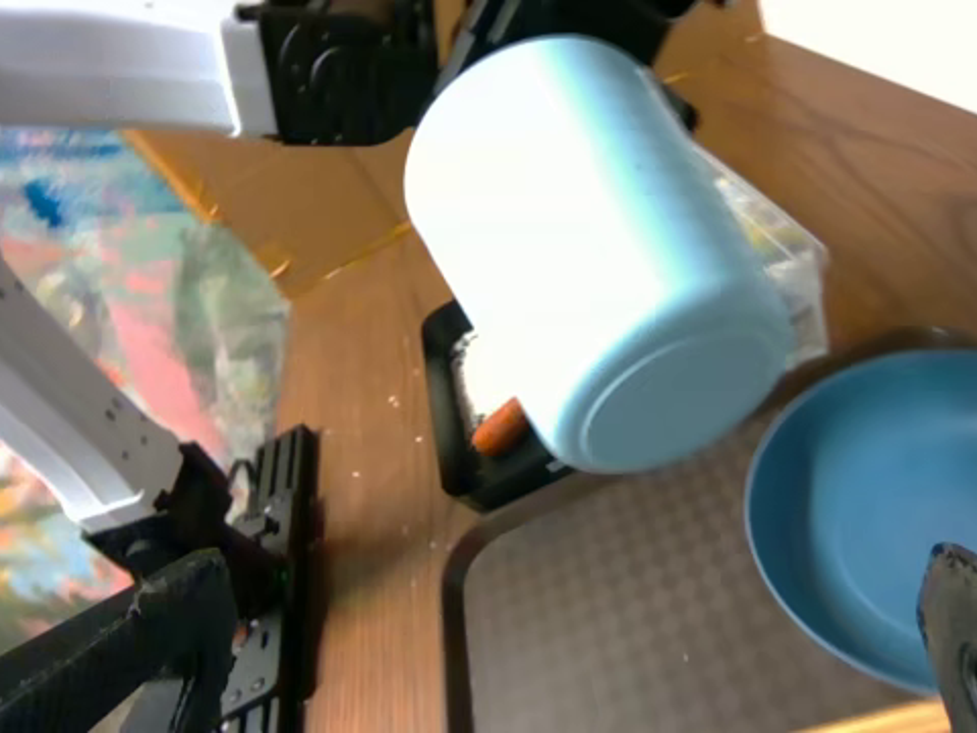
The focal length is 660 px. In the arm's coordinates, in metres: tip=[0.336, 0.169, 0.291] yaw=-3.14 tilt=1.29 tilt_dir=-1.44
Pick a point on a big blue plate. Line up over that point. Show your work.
Big blue plate: pixel (945, 446)
Where the gripper would land: below the picture
Gap right in the picture ≈ 0.110 m
Gap up in the picture ≈ 0.218 m
Picture right, in the arm's axes = (cos(yaw), sin(yaw)) = (cos(-3.14), sin(-3.14)) = (-1.000, -0.002)
Picture up, in the arm's axes = (-sin(yaw), cos(yaw)) = (0.002, -1.000)
Move = gap right × picture right + gap up × picture up = 0.110 × (-1.000, -0.002) + 0.218 × (0.002, -1.000) = (-0.110, -0.218) m
New position = tip + move = (0.336, 0.169) + (-0.110, -0.218) = (0.226, -0.049) m
Length of the move = √((-0.110)² + (-0.218)²) = 0.244 m
Already lined up (within 0.02 m)? 0.244 ≥ 0.02, so no
